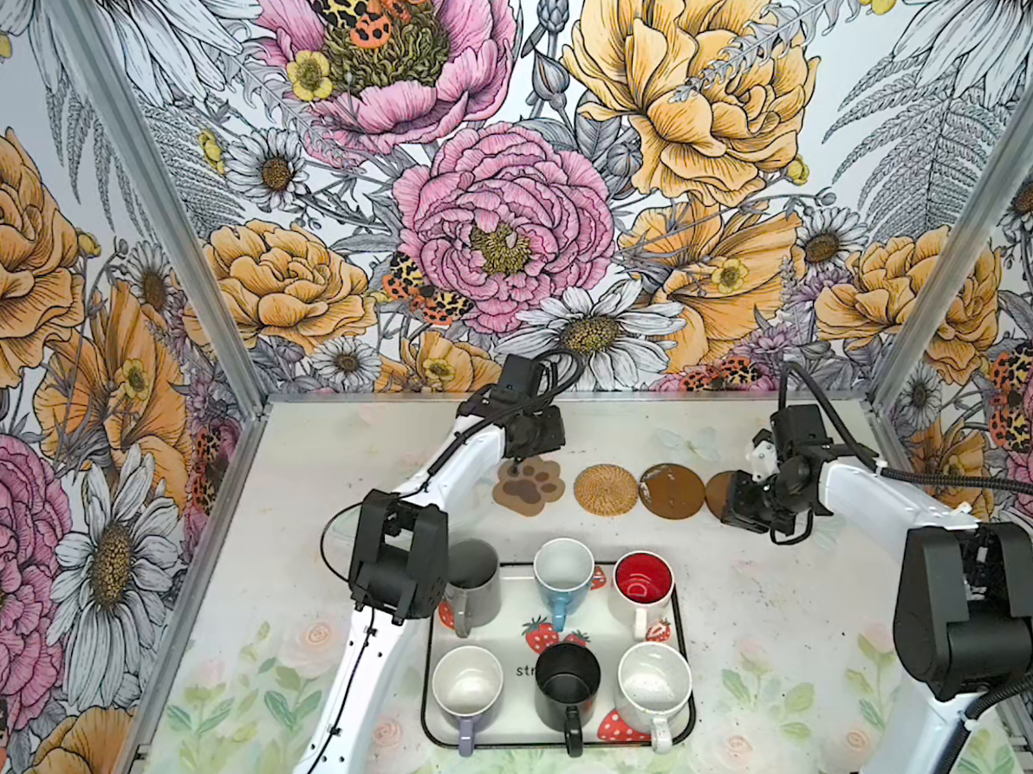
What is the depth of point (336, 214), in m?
1.005
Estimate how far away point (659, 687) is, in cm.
87.8
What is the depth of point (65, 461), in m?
0.782
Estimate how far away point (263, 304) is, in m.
1.129
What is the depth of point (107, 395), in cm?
86.1
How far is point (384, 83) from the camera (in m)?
0.873
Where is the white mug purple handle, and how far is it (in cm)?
(468, 682), 87.5 cm
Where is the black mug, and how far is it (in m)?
(568, 675), 0.878 m
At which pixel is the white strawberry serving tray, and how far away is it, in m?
(600, 621), 0.952 m
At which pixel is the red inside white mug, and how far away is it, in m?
(644, 580), 0.957 m
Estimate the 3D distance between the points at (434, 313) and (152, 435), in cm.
47.7
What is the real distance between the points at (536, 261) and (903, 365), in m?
0.701
